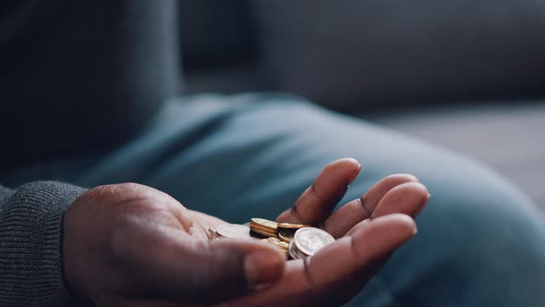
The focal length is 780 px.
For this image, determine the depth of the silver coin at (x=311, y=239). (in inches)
17.3 inches

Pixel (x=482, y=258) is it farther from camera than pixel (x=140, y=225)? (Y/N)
Y

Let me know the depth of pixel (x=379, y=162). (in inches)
23.2 inches

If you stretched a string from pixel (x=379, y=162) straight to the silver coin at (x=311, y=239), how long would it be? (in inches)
6.5 inches

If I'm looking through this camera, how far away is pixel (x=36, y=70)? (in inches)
23.7 inches

